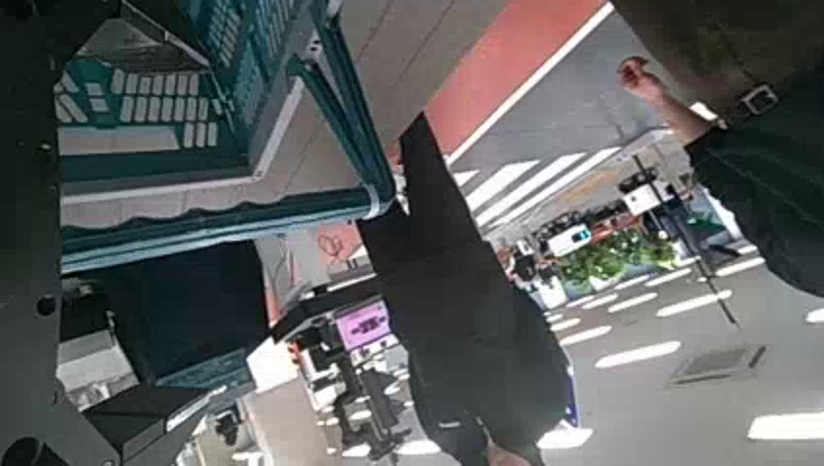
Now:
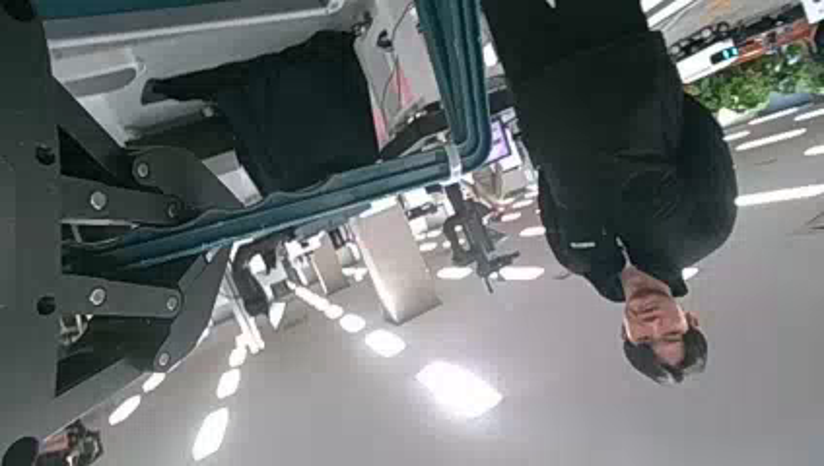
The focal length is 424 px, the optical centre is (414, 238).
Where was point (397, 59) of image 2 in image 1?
[290, 247]
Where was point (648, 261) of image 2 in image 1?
[503, 439]
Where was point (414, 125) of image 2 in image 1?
[304, 305]
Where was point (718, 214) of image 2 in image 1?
[555, 391]
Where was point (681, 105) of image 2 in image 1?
[511, 299]
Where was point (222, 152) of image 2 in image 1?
[92, 332]
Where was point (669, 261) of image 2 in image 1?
[523, 437]
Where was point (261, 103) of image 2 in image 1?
[148, 283]
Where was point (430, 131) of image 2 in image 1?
[318, 311]
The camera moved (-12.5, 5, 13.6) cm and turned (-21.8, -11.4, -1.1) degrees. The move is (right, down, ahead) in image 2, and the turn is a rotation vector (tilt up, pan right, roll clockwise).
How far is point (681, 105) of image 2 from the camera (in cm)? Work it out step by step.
Same point in image 1: (511, 299)
Lens distortion: small
Without the rotation = (511, 299) rotated by (21.8, 11.4, 1.1) degrees = (609, 136)
Parallax in x = 609 - 681 = -72 px
Pixels from centre = 609 - 414 = 195 px
Depth = (focal length * move right - pixels from centre * move ahead) / parallax = (424 * (-12.5) - 195 * 13.6) / (-72) = (-5300 - 2652) / (-72) = -7952 / (-72) = 110.4 cm
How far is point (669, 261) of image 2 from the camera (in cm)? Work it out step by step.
Same point in image 1: (523, 437)
Lens distortion: small
Without the rotation = (523, 437) rotated by (21.8, 11.4, 1.1) degrees = (601, 272)
Parallax in x = 601 - 669 = -68 px
Pixels from centre = 601 - 414 = 187 px
Depth = (focal length * move right - pixels from centre * move ahead) / parallax = (424 * (-12.5) - 187 * 13.6) / (-68) = (-5300 - 2543.2) / (-68) = -7843.2 / (-68) = 115.3 cm
